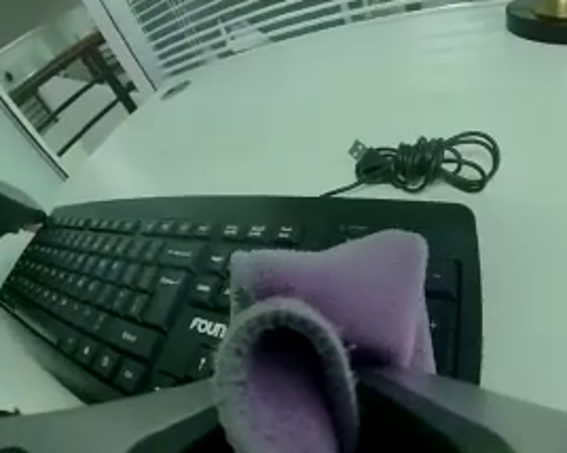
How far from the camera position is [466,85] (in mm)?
243

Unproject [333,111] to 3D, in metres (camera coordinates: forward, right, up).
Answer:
(0.299, 0.048, 0.113)

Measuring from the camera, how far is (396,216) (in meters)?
0.15

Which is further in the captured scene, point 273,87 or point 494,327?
point 273,87

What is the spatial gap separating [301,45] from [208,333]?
0.48m

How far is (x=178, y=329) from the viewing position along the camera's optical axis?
0.17 m

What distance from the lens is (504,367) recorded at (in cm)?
10.8

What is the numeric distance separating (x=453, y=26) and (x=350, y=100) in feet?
0.69

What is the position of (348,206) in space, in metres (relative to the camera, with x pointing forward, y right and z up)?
(0.173, 0.035, 0.011)

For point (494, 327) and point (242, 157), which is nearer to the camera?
point (494, 327)

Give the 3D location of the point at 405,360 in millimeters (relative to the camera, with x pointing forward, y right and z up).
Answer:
(95, 38, -44)

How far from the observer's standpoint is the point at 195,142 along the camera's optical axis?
0.37m

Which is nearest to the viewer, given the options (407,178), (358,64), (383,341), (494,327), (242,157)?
(383,341)

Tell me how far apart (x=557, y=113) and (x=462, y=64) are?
0.409 feet

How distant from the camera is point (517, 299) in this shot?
0.399 feet

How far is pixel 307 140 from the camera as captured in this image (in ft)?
0.92

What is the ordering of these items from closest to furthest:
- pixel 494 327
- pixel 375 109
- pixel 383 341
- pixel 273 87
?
pixel 383 341 < pixel 494 327 < pixel 375 109 < pixel 273 87

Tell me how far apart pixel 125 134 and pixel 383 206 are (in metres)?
0.51

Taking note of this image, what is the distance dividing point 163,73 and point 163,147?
0.41 metres

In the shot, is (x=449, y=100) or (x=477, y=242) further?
(x=449, y=100)

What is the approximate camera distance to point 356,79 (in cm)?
32.6

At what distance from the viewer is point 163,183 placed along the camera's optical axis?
33.7 cm

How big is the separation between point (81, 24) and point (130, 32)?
447.3 cm
